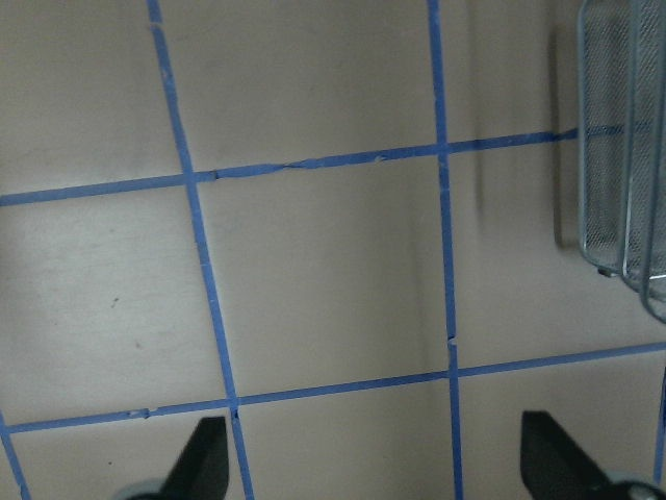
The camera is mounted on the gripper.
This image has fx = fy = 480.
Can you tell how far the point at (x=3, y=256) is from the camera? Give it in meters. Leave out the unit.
0.458
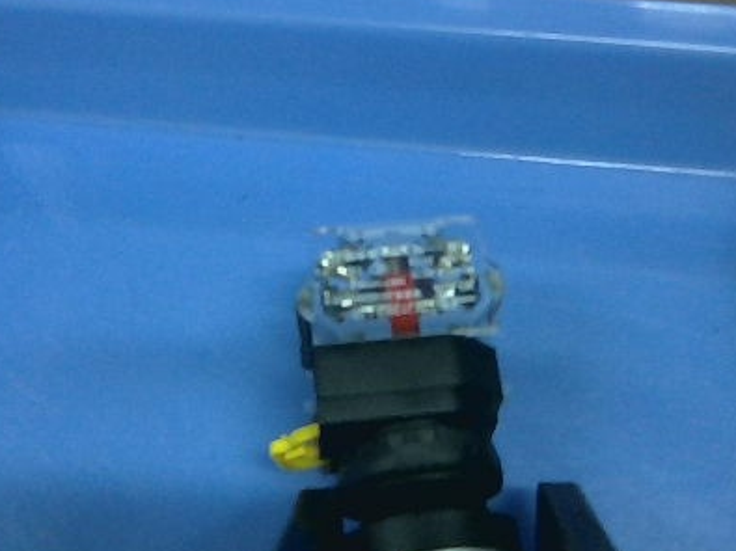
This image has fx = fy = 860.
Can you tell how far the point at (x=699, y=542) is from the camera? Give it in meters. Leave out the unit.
0.164
